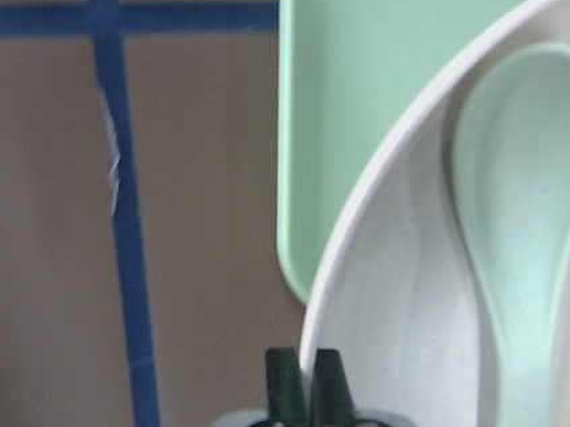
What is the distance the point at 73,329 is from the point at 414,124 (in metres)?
0.14

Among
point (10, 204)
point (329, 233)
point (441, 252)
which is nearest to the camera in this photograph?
point (441, 252)

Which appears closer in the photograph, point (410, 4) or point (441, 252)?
point (441, 252)

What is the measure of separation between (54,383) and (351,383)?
11.0 cm

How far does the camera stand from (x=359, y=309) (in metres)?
0.16

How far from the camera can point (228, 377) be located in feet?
0.79

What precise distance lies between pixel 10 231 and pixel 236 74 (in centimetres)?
9.2

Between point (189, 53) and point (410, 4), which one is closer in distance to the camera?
point (189, 53)

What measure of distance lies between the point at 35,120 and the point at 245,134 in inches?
2.80

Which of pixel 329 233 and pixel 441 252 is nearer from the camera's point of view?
pixel 441 252

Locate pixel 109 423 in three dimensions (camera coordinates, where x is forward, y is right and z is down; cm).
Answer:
(22.4, -6.4, 7.6)

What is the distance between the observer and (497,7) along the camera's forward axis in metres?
0.26

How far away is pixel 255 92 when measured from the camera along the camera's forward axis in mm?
225

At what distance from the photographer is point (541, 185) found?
0.17 meters

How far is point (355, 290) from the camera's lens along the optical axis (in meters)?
0.16

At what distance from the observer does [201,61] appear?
0.22 m

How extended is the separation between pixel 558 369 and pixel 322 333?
7.4cm

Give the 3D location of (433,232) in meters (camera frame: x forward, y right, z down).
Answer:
(0.162, 0.037, 0.005)

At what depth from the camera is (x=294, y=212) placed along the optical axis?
0.24 meters

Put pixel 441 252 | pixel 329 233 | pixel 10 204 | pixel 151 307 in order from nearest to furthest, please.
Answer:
1. pixel 441 252
2. pixel 10 204
3. pixel 151 307
4. pixel 329 233

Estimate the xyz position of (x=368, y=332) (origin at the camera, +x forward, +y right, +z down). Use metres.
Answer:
(0.161, 0.021, 0.030)

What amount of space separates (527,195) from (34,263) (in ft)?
0.49

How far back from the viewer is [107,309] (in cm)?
21.7
